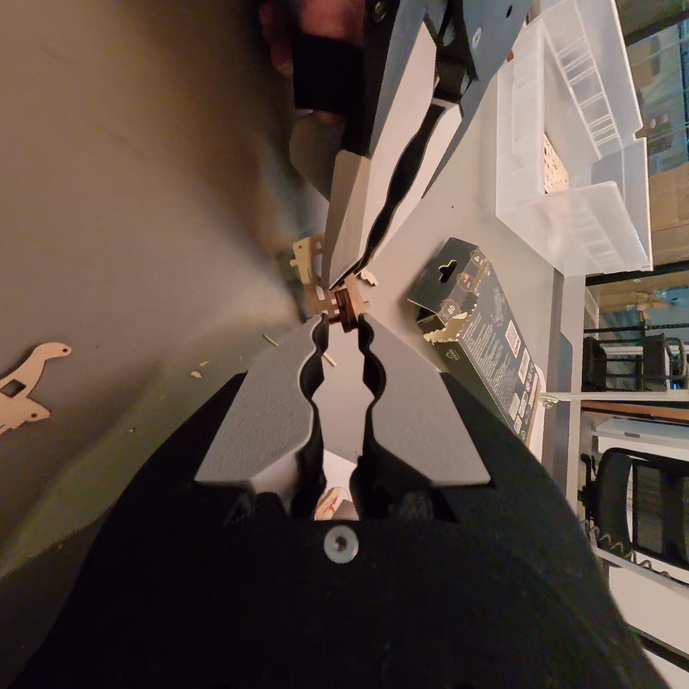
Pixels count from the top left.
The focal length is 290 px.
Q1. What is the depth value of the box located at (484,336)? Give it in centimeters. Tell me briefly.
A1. Seen from the camera, the box located at (484,336) lies at a depth of 24.5 cm.

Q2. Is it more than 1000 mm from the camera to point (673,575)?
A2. Yes.

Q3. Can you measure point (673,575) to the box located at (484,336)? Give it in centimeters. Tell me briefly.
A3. The box located at (484,336) lies at a distance from point (673,575) of about 252.8 cm.

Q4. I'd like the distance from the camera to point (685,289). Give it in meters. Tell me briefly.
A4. The depth of point (685,289) is 3.134 m.

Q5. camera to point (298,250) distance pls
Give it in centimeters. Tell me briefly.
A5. The estimated depth of point (298,250) from the camera is 15.7 cm.

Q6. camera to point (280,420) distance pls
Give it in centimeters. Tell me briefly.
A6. Relative to the camera, point (280,420) sits at a depth of 7.7 cm.

